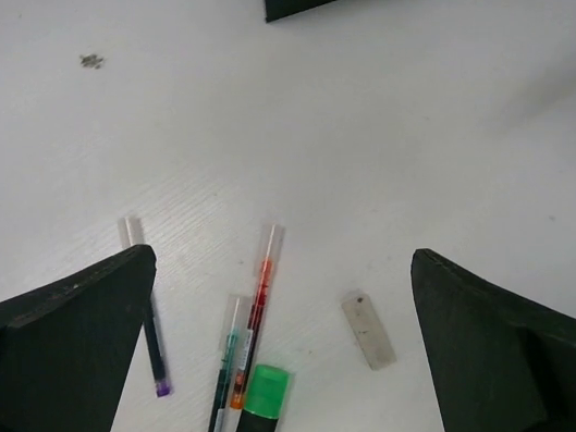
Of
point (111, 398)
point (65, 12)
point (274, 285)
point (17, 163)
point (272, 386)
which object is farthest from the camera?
point (65, 12)

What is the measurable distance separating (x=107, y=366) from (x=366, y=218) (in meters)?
0.260

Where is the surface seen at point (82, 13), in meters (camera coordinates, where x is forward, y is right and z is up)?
(0.389, -0.190, 0.187)

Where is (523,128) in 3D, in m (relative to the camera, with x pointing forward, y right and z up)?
(0.359, 0.203, 0.075)

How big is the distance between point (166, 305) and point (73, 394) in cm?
24.3

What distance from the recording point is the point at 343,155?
14.08 inches

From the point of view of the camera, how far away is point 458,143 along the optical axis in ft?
1.175

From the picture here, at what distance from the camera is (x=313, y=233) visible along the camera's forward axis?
0.346 meters

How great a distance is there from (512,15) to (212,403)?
42.3cm

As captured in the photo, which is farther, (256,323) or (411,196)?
(411,196)

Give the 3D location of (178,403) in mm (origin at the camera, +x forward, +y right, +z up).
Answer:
(322, -83, -141)

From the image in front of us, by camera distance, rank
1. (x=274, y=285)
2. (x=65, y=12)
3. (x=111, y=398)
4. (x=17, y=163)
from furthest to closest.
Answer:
1. (x=65, y=12)
2. (x=17, y=163)
3. (x=274, y=285)
4. (x=111, y=398)

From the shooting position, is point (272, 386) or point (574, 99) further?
point (574, 99)

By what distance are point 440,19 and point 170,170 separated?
279 mm

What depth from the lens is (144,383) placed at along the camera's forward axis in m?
0.326

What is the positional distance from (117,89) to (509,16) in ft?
1.187

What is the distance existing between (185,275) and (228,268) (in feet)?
0.112

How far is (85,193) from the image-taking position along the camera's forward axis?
35.5 centimetres

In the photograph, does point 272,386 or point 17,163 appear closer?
point 272,386

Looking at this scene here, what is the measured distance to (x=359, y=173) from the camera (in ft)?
1.162

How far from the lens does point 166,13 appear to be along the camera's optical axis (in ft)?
1.270

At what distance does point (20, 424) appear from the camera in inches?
3.20

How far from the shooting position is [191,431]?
1.045ft
